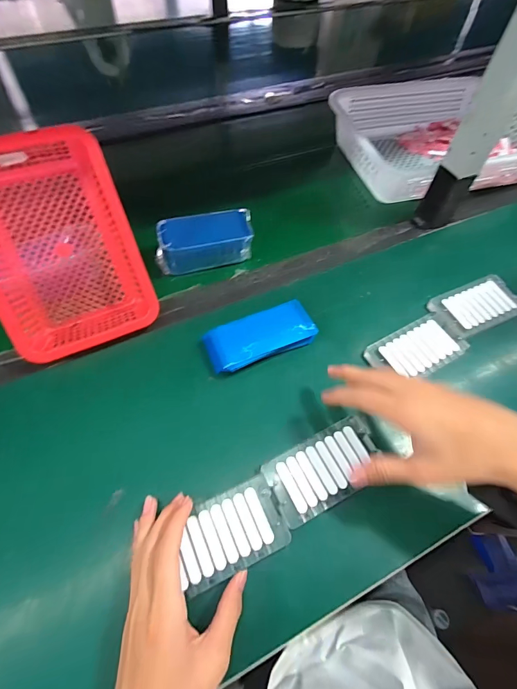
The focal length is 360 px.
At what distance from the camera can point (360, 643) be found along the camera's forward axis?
394 mm

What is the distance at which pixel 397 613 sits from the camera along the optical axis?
416 millimetres

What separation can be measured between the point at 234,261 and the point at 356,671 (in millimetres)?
497

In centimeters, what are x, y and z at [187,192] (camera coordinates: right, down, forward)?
(-19.1, -41.2, 97.0)

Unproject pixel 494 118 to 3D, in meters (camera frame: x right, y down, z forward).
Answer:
(0.281, -0.270, 0.422)

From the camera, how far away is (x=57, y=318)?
0.444 metres

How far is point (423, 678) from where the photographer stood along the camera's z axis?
1.227 feet

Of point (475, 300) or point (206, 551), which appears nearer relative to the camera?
point (206, 551)

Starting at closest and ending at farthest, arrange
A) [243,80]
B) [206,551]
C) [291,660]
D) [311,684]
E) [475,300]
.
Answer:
[206,551], [311,684], [291,660], [475,300], [243,80]

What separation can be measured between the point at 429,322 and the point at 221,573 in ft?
1.215

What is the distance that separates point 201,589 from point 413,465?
21.0 cm

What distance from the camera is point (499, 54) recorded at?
39.3 cm

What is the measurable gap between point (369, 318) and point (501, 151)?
47.3 cm

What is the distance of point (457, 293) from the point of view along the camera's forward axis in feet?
1.618

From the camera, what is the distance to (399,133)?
706 mm

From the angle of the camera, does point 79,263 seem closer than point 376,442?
No

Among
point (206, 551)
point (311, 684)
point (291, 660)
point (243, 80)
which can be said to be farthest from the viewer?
point (243, 80)

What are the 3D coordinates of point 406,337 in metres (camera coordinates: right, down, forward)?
(0.185, -0.010, 0.452)

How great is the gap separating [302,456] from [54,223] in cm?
38.8

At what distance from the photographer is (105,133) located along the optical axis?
2.196 ft

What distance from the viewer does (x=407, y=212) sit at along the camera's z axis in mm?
601

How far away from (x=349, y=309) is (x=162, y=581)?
1.205 ft

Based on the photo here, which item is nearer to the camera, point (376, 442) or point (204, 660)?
point (204, 660)
